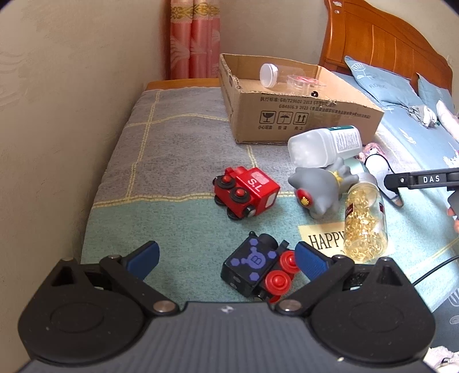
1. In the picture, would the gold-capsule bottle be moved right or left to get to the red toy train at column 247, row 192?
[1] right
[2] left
[2] left
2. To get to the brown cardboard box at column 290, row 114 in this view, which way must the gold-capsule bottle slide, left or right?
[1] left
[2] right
[1] left
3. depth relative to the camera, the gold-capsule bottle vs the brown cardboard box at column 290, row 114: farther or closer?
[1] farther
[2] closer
[2] closer
